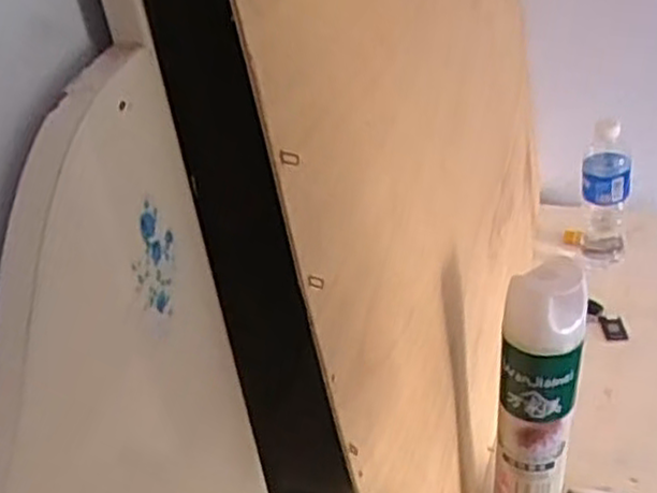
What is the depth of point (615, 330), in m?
1.094
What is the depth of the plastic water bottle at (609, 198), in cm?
114.3
